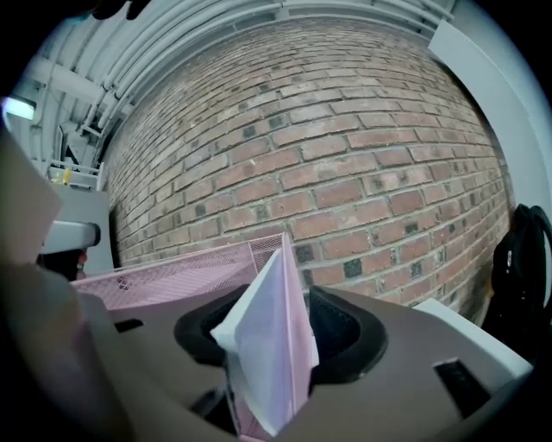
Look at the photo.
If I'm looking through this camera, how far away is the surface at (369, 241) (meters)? 0.257 meters
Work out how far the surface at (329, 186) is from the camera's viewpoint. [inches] 10.9 inches
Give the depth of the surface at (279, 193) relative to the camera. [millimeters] 301 millimeters
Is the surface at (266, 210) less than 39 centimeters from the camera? yep
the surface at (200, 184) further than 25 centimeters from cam yep
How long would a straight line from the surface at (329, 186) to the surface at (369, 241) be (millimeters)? 153 millimeters
